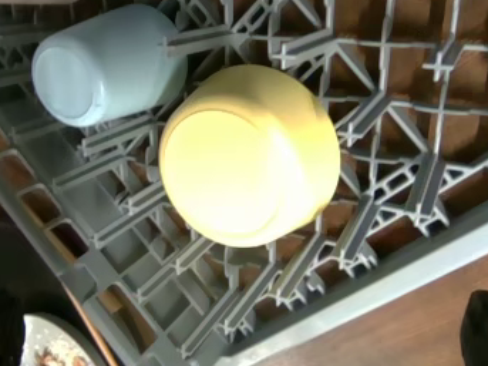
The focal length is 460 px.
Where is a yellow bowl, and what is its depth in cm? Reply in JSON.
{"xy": [249, 145], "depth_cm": 26.0}
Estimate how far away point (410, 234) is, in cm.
32.5
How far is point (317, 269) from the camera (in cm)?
36.6
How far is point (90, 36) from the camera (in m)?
0.277
